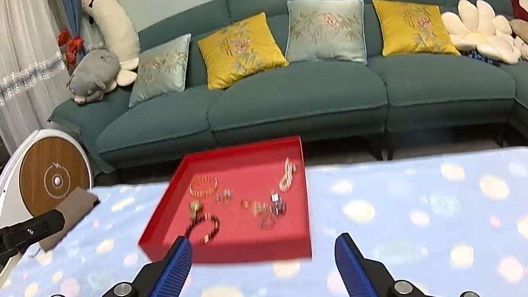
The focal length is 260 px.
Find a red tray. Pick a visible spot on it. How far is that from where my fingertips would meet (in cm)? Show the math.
Where the fingertips would meet: pixel (264, 239), depth ≈ 12.9 cm
Red tray: pixel (163, 224), depth ≈ 39.8 cm
Forward = object depth − fingertip depth = 39.8 − 12.9 = 26.9 cm
Right of the fingertips ≈ -16.7 cm
Down from the fingertips ≈ 5.6 cm
Distance = √(forward² + right² + down²) = √(26.9² + (-16.7)² + 5.6²) = 32.2 cm
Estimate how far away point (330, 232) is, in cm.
33.4
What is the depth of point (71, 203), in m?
0.541
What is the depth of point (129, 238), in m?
0.413
